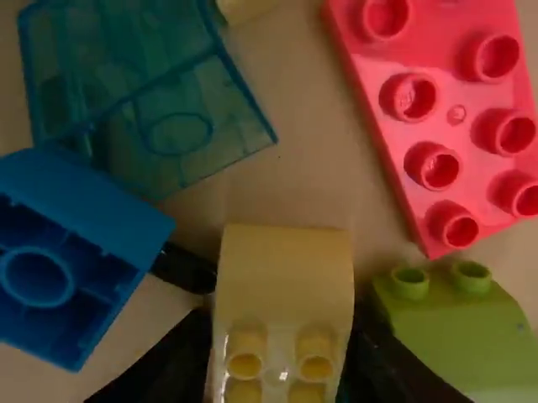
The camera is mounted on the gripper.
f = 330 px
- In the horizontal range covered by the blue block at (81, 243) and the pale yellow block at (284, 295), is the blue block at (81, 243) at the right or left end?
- Left.
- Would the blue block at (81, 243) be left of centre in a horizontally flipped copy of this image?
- No.
